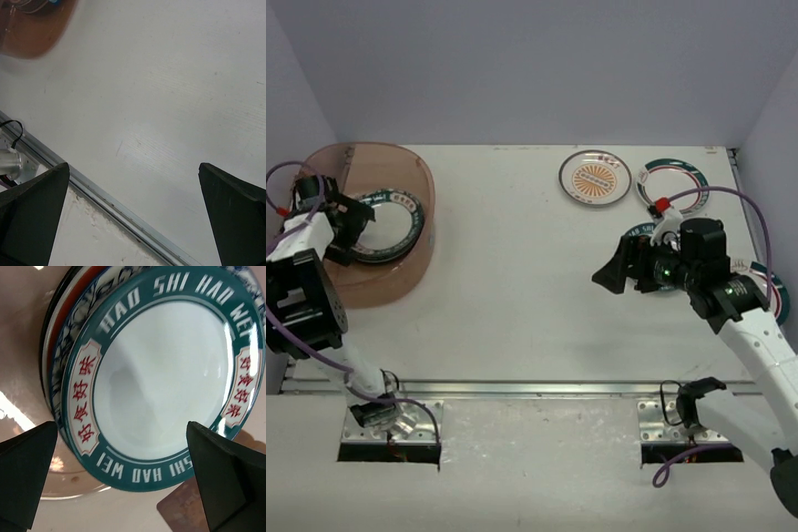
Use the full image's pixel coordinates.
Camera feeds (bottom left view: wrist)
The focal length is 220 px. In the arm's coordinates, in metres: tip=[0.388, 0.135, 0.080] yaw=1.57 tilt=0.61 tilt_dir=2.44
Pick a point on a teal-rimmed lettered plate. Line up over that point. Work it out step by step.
Teal-rimmed lettered plate: pixel (167, 376)
Where the gripper would land: (106, 407)
Error right in the image ~ 0.062 m
Error up in the image ~ 0.015 m
Image right, in the arm's axes = (cos(yaw), sin(yaw)) = (cos(1.57), sin(1.57)) = (0.001, 1.000)
Image up, in the arm's axes = (-sin(yaw), cos(yaw)) = (-1.000, 0.001)
Move = error right * image right + error up * image up = 0.062 * (0.001, 1.000) + 0.015 * (-1.000, 0.001) = (-0.015, 0.062) m
New position = tip + move = (0.388, 0.135) + (-0.015, 0.062) = (0.373, 0.197) m
Distance to move = sqrt((-0.015)**2 + 0.062**2) = 0.064 m
Already lined up (within 0.02 m)? 0.064 >= 0.02, so no
